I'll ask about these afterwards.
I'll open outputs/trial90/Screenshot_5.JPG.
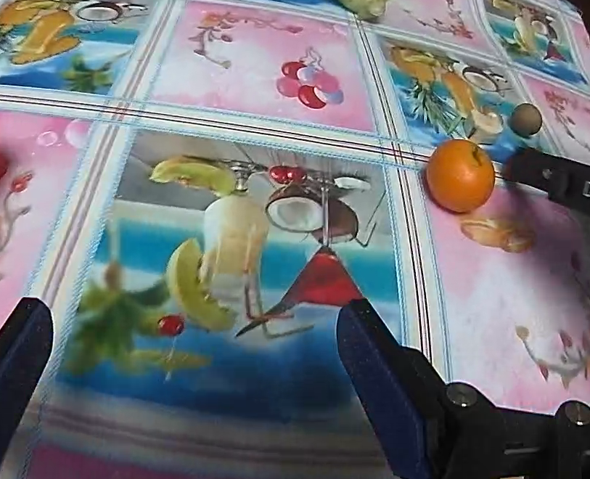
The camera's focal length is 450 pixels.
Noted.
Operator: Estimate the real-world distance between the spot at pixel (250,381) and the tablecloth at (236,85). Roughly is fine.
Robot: About 16 cm
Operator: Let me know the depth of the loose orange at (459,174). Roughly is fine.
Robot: About 20 cm
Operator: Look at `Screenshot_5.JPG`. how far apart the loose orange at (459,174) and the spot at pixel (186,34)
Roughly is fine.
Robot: About 19 cm
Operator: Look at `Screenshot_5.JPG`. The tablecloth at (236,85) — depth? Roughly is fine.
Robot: About 24 cm
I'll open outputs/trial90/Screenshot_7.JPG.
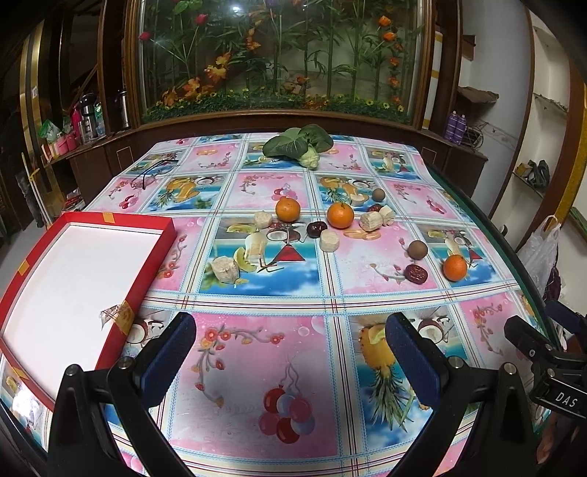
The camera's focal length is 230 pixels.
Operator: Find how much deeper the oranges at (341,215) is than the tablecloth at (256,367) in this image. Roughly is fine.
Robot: About 12 cm
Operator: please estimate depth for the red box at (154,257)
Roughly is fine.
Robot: About 22 cm
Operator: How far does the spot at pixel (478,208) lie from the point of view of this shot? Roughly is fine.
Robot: About 36 cm
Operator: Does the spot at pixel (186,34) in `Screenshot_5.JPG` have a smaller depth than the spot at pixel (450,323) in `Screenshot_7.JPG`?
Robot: No
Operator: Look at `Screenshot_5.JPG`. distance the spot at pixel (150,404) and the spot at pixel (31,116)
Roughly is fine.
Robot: About 16 cm
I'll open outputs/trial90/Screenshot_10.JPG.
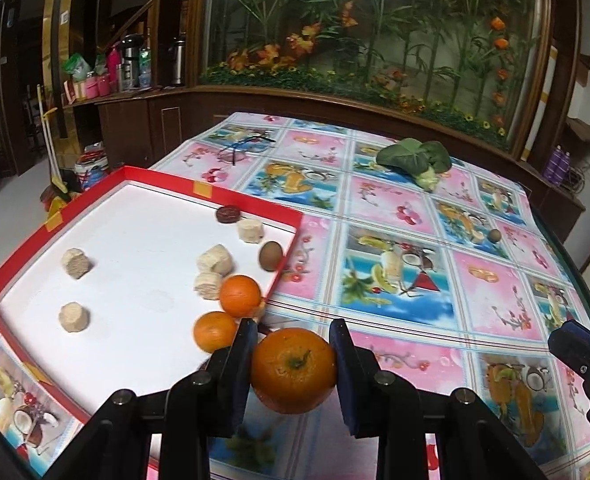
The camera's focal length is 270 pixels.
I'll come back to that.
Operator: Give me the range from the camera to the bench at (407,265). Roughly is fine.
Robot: About 29 cm
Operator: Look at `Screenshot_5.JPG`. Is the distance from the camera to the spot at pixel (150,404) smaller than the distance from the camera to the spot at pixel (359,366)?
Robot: No
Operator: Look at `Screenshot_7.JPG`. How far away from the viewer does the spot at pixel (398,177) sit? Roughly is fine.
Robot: About 45 cm
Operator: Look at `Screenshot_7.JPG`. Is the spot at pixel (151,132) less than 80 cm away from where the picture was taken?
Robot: No
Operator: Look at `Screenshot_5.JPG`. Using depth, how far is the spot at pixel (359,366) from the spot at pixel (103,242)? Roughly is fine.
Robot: About 11 cm
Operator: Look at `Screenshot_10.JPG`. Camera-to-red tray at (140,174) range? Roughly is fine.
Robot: About 32 cm
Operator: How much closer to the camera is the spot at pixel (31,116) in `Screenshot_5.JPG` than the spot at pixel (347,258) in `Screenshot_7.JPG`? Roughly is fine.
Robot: 6 cm
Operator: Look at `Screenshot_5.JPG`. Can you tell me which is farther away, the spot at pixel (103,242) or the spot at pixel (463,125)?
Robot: The spot at pixel (463,125)
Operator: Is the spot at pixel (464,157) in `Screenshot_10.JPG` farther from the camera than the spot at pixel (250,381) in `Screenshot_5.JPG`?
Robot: Yes
